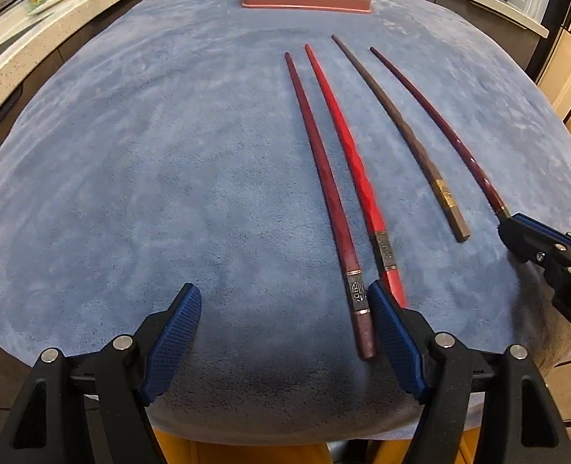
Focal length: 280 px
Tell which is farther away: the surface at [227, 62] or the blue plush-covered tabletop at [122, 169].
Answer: The surface at [227, 62]
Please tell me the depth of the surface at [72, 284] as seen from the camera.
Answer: 11.4 cm
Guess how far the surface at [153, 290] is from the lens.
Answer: 11.7 cm
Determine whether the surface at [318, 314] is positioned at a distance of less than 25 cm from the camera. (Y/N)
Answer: Y
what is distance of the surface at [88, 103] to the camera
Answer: 17.9 cm
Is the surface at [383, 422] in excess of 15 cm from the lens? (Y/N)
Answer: N
